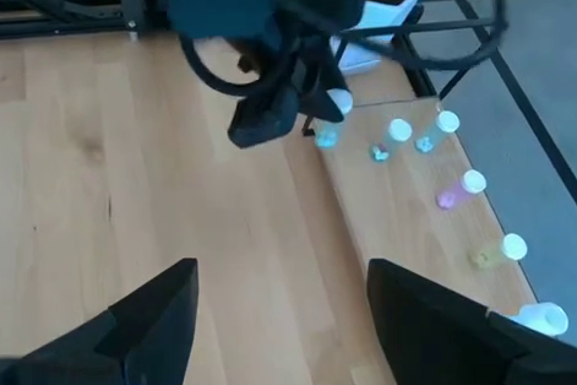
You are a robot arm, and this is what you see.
**Would panning the wrist camera slightly left bring the white-topped bottle seen at [398, 131] nearer the image centre?
(A) no
(B) yes**
A

**If the gripper's lateral error is its position minus the white-topped bottle seen at [398, 131]'s, with rightward positive in the camera view, is that error positive or negative?
(A) positive
(B) negative**
B

